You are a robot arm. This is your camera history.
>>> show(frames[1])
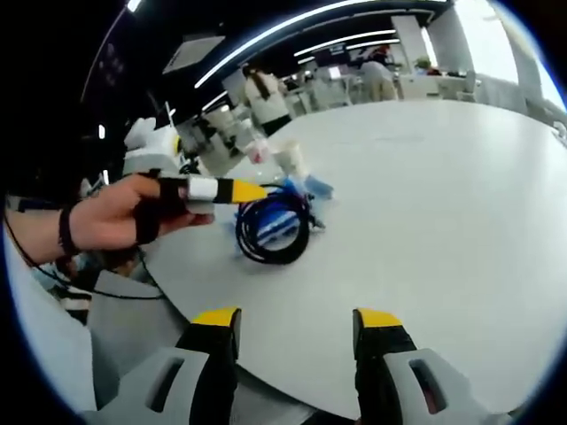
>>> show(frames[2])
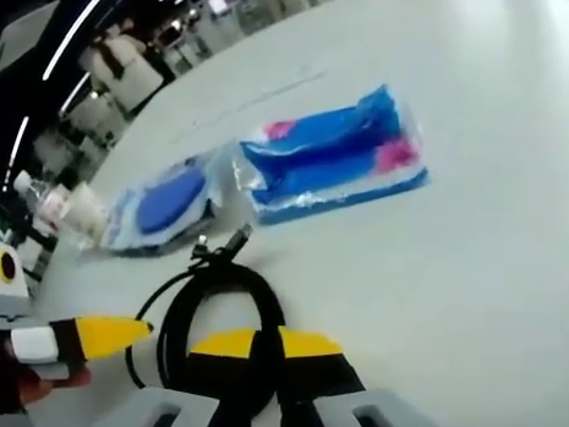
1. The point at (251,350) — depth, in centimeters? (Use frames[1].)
18
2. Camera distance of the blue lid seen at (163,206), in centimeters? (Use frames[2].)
25
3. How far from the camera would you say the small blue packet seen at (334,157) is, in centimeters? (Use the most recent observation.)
18
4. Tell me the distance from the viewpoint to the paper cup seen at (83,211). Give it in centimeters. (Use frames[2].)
26
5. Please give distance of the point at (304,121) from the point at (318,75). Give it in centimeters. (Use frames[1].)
279
